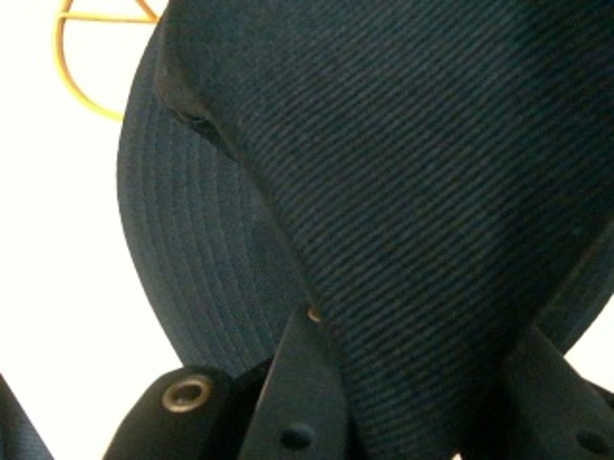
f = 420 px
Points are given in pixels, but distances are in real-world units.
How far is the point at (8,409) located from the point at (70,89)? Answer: roughly 0.23 m
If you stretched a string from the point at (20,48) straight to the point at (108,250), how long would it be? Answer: roughly 0.19 m
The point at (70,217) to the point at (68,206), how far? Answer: roughly 0.01 m
